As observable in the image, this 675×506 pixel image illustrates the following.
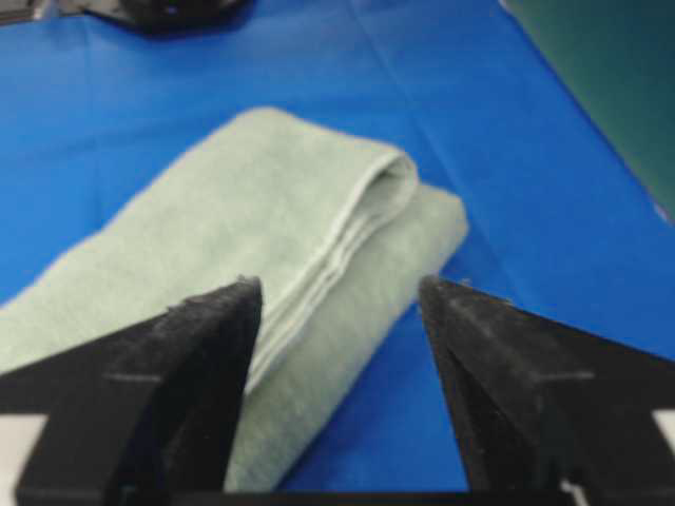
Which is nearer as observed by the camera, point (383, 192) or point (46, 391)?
point (46, 391)

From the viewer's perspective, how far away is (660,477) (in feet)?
0.256

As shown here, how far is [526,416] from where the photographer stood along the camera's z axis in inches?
3.75

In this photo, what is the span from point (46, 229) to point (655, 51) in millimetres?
533

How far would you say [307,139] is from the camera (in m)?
0.490

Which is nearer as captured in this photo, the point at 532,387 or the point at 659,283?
the point at 532,387

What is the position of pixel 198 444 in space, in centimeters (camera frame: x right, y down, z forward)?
(-2.3, 3.2, 11.9)

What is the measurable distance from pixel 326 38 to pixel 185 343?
681 mm

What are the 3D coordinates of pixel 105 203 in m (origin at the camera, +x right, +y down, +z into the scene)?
(-0.178, -0.046, 0.538)

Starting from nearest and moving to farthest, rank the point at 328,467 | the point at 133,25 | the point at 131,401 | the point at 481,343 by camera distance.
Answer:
the point at 131,401, the point at 481,343, the point at 328,467, the point at 133,25

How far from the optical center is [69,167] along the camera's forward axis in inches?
22.49

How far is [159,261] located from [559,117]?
1.292 feet

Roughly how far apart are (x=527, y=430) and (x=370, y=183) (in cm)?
36.2

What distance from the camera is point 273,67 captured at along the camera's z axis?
0.689 m

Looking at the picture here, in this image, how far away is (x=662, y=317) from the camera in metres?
0.457

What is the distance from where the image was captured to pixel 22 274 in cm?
48.2

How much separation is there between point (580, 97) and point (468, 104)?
0.106 metres

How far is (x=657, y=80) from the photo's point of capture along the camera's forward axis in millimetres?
592

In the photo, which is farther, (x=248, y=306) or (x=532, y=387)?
(x=248, y=306)

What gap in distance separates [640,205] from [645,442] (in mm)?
510

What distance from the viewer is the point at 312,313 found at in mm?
403

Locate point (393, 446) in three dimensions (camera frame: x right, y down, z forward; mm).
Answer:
(34, 104, 388)

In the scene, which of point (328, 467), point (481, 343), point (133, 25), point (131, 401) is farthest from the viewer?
point (133, 25)
